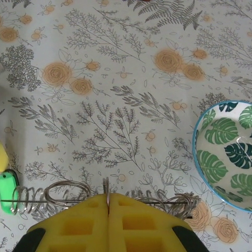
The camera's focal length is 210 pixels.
How much does the wrist need to advance for the fingertips to be even with the leaf-patterned bowl at pixel (238,152)? Answer in a sentence.

The fingertips would draw level with the leaf-patterned bowl at pixel (238,152) after a forward move of 155 millimetres.

Quick one: lateral offset from the jaws to the green-headed key at pixel (5,186)? Answer in a sentence.

To be in line with the green-headed key at pixel (5,186), the fingertips should slide 113 millimetres left.

Give me the side offset to the leaf-patterned bowl at pixel (238,152), measured from the fingertips. Answer in a sentence.

The side offset from the fingertips to the leaf-patterned bowl at pixel (238,152) works out to 174 millimetres right.

From the tips of the fingers, how far forward along the approach axis is the coiled spring at pixel (49,195)? Answer in a sentence.

The forward distance from the fingertips along the tool axis to the coiled spring at pixel (49,195) is 116 millimetres.

